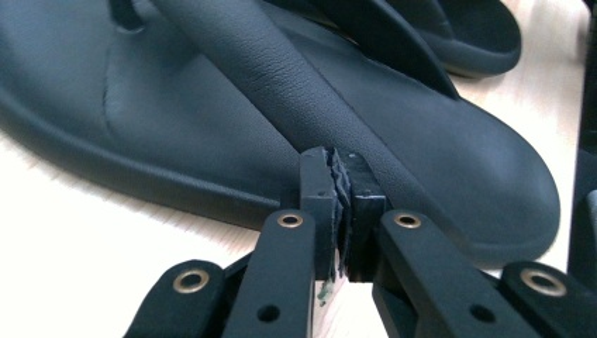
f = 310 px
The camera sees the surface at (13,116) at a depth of 11.8 cm.
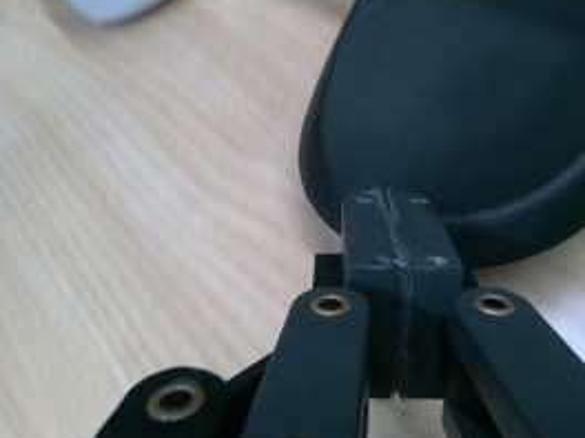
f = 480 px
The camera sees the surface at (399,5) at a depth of 14.9 cm.
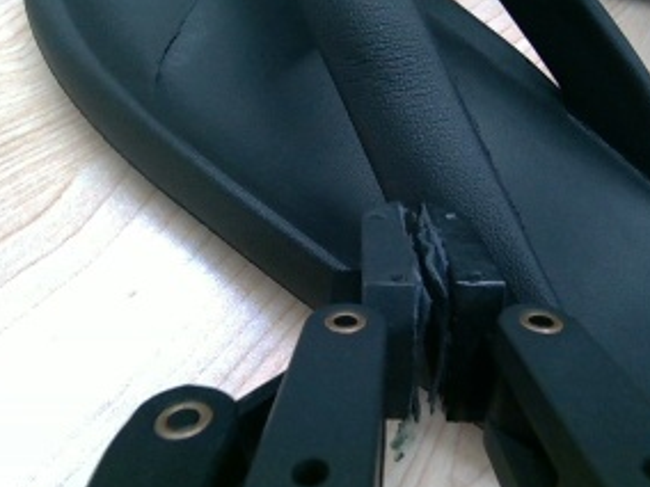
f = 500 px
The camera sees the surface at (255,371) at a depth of 12.9 cm.
